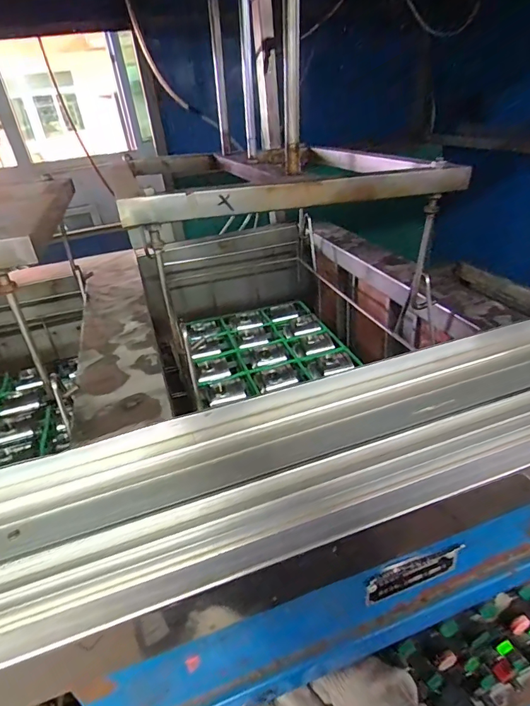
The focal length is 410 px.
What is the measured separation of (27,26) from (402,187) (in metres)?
1.406

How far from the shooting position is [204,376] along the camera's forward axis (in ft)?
3.918

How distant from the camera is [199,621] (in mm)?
400

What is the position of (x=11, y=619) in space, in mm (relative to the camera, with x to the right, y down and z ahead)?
(-136, 142, 219)

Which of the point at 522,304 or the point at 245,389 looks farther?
the point at 522,304

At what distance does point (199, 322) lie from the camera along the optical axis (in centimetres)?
140.0

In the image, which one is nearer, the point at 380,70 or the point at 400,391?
the point at 400,391

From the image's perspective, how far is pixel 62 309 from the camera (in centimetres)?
132.6

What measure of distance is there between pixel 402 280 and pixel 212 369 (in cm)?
57.7

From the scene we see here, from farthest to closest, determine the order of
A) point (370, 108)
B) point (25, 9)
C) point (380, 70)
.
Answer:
point (370, 108)
point (380, 70)
point (25, 9)

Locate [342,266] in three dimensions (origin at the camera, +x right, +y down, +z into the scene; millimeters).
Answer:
(246, -274, 1302)

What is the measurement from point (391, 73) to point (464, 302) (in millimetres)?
1036

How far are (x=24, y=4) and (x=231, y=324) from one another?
1164mm

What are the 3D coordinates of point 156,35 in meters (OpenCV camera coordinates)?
(-0.335, -0.984, 1.269)

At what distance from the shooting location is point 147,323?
3.244 ft

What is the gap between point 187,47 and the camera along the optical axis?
4.175 ft

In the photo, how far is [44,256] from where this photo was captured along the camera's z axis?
1.419 metres

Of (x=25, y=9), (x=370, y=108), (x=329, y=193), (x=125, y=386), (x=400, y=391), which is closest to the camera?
(x=400, y=391)

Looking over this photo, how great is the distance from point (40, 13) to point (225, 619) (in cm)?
172.3

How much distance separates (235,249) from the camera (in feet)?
5.042

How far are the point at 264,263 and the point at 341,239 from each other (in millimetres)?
322

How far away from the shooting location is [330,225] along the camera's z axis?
137.9 cm

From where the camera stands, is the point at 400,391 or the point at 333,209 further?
the point at 333,209
